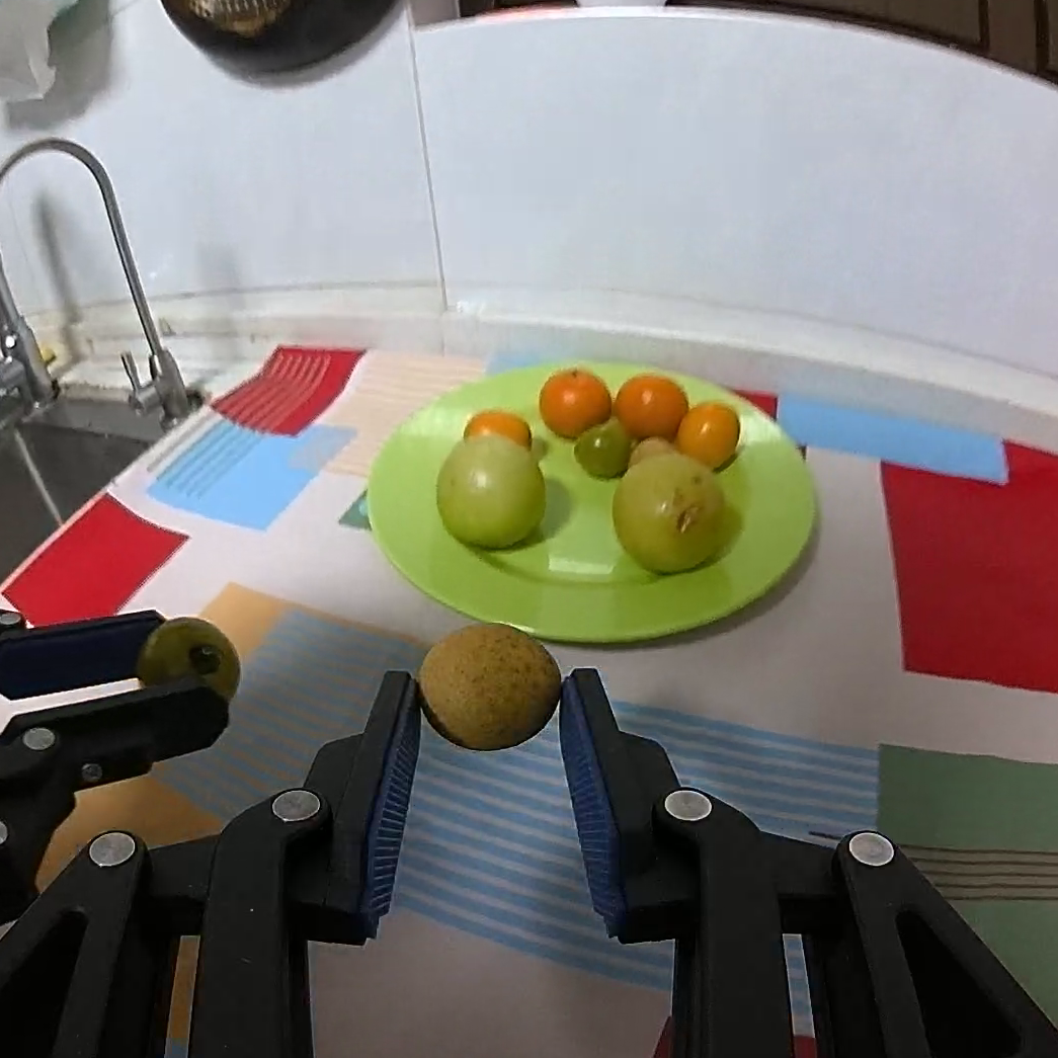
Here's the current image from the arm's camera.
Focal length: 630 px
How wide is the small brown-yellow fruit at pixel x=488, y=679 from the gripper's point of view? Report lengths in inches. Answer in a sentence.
The small brown-yellow fruit at pixel x=488, y=679 is roughly 1.0 inches across.

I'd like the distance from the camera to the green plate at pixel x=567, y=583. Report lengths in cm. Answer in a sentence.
The camera is separated from the green plate at pixel x=567, y=583 by 26.5 centimetres.

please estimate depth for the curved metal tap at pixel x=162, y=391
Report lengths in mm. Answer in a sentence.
The range from the camera to the curved metal tap at pixel x=162, y=391 is 455 millimetres.

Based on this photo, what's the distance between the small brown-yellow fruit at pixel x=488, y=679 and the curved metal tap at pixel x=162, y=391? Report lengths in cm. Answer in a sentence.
The distance separating the small brown-yellow fruit at pixel x=488, y=679 and the curved metal tap at pixel x=162, y=391 is roughly 45.4 centimetres.

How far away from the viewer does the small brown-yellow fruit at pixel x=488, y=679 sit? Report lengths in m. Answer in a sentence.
The camera is separated from the small brown-yellow fruit at pixel x=488, y=679 by 0.113 metres.

